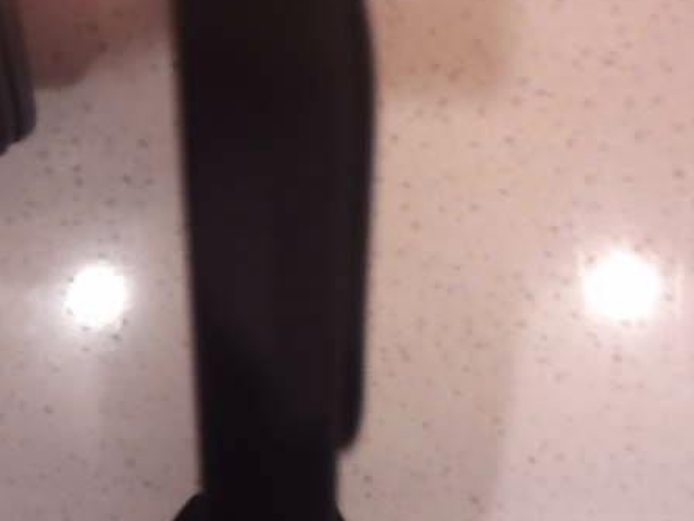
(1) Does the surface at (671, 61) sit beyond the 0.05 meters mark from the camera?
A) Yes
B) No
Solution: A
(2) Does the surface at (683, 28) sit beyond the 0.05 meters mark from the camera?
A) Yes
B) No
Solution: A
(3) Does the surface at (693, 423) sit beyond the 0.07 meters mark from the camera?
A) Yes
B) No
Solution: A
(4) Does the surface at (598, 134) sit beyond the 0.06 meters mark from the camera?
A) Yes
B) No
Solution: A
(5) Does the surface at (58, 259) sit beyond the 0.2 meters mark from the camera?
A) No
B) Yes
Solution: A
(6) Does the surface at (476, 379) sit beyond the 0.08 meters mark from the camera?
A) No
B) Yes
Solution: B
